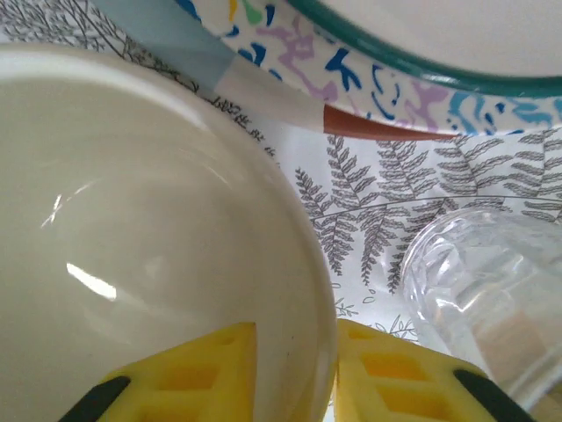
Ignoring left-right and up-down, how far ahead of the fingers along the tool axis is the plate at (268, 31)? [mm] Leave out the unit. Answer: 33
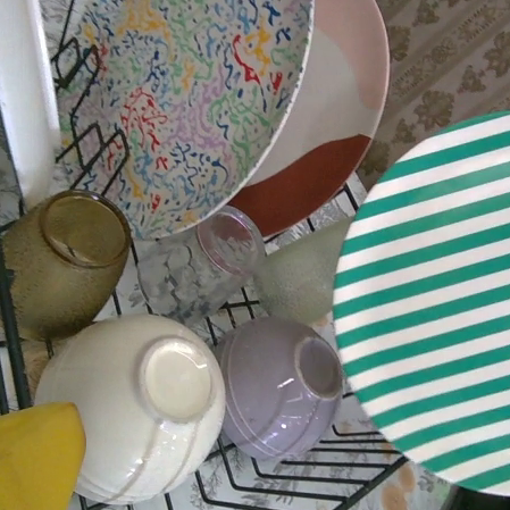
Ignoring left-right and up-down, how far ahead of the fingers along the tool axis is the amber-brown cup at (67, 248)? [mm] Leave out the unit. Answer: 135
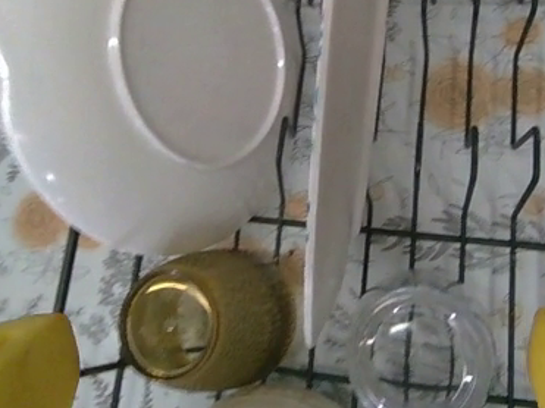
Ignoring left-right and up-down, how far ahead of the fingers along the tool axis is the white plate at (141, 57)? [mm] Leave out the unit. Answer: 171
